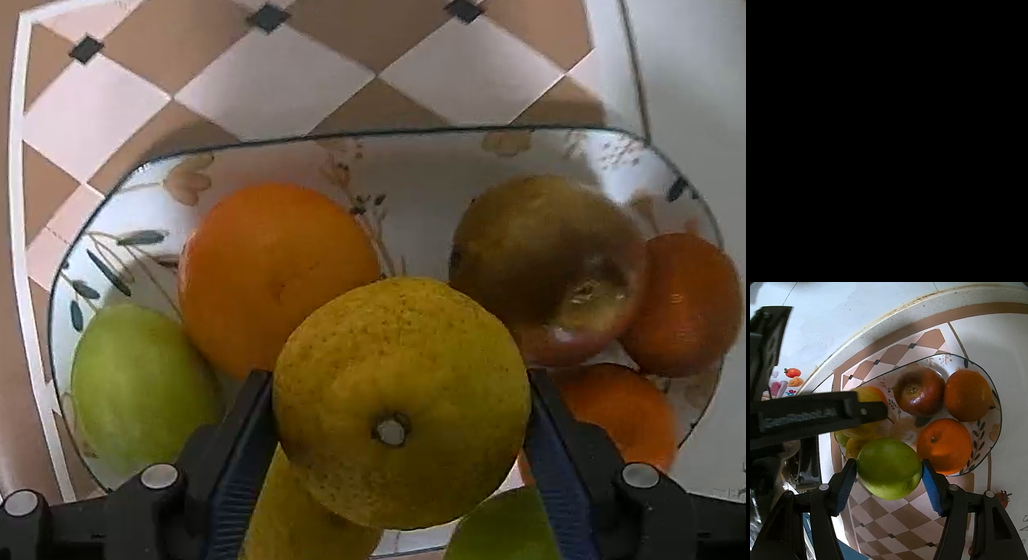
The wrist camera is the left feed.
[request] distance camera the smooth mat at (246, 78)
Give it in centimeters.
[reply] Seen from the camera, the smooth mat at (246, 78) lies at a depth of 18.5 centimeters.
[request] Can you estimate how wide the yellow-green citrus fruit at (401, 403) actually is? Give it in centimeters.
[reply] A grasp on the yellow-green citrus fruit at (401, 403) requires a jaw opening of about 5.4 centimeters.
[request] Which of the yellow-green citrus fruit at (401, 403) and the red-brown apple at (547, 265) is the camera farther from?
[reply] Between the yellow-green citrus fruit at (401, 403) and the red-brown apple at (547, 265), the more distant from the lens is the red-brown apple.
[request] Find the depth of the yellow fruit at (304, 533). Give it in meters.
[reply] The estimated depth of the yellow fruit at (304, 533) from the camera is 0.126 meters.
